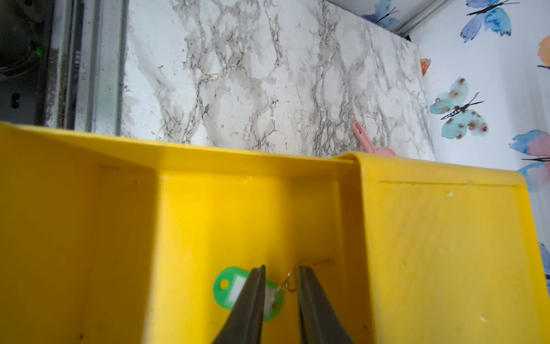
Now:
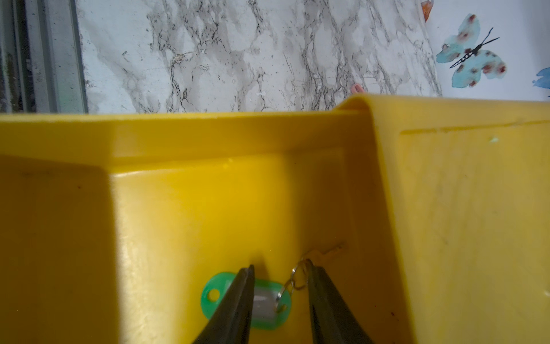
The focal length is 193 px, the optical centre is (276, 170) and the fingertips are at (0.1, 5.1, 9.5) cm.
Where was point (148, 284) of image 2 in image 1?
[175, 268]
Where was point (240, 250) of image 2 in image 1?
[249, 251]
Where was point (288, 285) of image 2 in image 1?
[283, 285]
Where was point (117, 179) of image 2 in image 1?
[164, 179]
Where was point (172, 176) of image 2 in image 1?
[204, 183]
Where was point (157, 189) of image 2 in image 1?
[192, 192]
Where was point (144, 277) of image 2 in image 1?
[173, 261]
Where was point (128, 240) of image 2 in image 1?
[165, 229]
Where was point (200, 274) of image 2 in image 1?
[215, 265]
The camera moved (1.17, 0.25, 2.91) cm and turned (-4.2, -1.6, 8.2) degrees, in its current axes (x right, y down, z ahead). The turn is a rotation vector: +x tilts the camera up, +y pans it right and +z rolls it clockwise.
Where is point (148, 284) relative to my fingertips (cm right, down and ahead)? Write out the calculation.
In image 1: (175, 268)
Lens distortion: small
Corrected for the turn = (175, 268) rotated by (4.2, 1.6, -8.2) degrees = (198, 262)
Shift in x = 198 - 148 = 50 px
Pixels from centre = 198 - 276 = -78 px
Depth = (focal length * move right - pixels from centre * move ahead) / shift = (193 * 1.17 - (-78) * 2.91) / 50 = (225.81 - (-226.98)) / 50 = 452.79 / 50 = 9.1 cm
Right of the camera ~ -6.1 cm
Down from the camera ~ 5.0 cm
From the fingertips = (right, down, depth) - fingertips = (-6.1, 5.0, 9.1) - (0.1, 5.1, 9.5) = (-6.2, -0.1, -0.4) cm
If I closed now, would that point be between the fingertips? no
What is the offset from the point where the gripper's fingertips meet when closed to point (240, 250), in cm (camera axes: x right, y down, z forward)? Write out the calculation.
In image 1: (249, 251)
Lens distortion: small, but non-square pixels can throw off triangulation
Estimated depth ~ 10.8 cm
Right of the camera ~ -2.0 cm
Down from the camera ~ 4.2 cm
From the fingertips = (right, down, depth) - fingertips = (-2.0, 4.2, 10.8) - (0.1, 5.1, 9.5) = (-2.1, -0.9, 1.3) cm
If I closed now, would that point be between the fingertips? no
